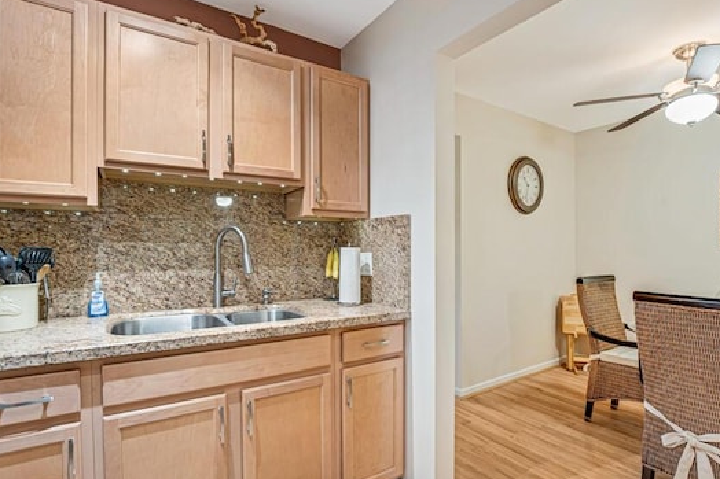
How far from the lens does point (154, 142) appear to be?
5.62 ft

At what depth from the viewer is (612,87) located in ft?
10.3

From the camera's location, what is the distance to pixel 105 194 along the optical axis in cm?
190

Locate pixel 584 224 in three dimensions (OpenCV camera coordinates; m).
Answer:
(2.48, -0.17, 4.23)

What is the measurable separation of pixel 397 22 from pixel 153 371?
1.98m

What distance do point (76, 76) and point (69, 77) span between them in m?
0.02

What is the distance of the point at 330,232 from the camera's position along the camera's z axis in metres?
2.52

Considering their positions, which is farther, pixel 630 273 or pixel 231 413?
pixel 630 273

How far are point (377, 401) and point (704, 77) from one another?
2550mm

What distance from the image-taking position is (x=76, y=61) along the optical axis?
5.16 ft

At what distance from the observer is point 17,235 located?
5.66ft

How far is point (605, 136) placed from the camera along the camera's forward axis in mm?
4018

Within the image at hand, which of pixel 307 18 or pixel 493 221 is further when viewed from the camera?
pixel 493 221

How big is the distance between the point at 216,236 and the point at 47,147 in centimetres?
82

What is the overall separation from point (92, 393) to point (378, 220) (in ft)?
4.81

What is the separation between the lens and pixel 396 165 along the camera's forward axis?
208 cm

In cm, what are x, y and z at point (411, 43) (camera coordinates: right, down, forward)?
(26, -100, 198)

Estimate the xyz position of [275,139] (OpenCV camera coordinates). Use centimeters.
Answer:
(-42, -51, 199)

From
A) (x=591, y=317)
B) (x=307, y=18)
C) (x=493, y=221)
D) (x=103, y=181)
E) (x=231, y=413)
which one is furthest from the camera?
(x=493, y=221)

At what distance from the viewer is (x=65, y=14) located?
156 cm

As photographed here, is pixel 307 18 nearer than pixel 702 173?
Yes

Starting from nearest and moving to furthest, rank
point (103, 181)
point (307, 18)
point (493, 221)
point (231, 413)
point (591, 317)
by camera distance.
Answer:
point (231, 413) → point (103, 181) → point (307, 18) → point (591, 317) → point (493, 221)

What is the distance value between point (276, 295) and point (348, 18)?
5.41 ft
